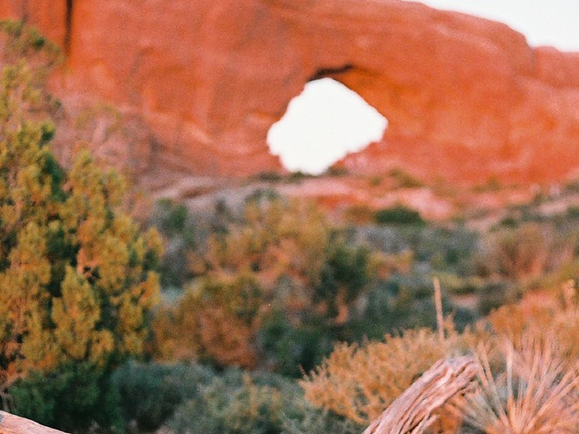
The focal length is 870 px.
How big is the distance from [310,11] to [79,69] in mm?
11064

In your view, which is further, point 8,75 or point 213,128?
point 213,128

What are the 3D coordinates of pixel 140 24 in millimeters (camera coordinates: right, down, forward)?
(-6392, -8196, 37303)

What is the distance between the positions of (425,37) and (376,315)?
102 ft

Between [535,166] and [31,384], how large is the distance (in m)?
38.2

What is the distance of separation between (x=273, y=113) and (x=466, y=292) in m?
22.6

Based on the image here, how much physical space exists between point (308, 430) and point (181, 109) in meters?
32.1

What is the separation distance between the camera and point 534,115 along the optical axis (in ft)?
141

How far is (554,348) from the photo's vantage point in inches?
300

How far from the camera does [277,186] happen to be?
119 ft

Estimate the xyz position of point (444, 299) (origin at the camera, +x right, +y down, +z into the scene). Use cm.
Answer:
(288, 153, 1630)

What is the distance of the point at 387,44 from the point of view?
4131 cm

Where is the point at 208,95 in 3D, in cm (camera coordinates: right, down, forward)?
(-357, -535, 3842)

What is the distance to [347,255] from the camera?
1317 cm

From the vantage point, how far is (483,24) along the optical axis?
43688mm

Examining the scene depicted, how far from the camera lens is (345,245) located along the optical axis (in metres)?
14.2

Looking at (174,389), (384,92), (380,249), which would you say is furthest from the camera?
(384,92)

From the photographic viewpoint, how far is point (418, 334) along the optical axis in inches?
298

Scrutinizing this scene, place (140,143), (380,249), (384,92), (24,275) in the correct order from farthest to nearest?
1. (384,92)
2. (140,143)
3. (380,249)
4. (24,275)

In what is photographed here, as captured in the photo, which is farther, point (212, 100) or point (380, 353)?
point (212, 100)

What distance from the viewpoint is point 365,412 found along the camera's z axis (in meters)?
6.90

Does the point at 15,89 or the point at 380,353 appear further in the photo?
the point at 15,89

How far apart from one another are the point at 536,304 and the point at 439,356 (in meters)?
5.57
